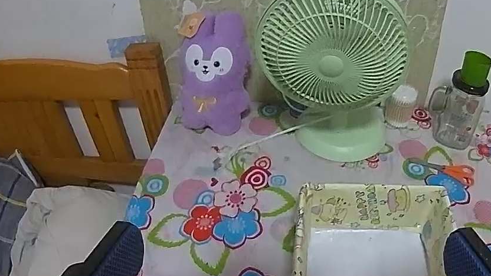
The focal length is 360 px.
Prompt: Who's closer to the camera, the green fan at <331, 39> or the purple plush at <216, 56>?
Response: the green fan

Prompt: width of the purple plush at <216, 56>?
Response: 0.118 meters

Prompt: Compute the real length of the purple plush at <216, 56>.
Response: 0.219 meters

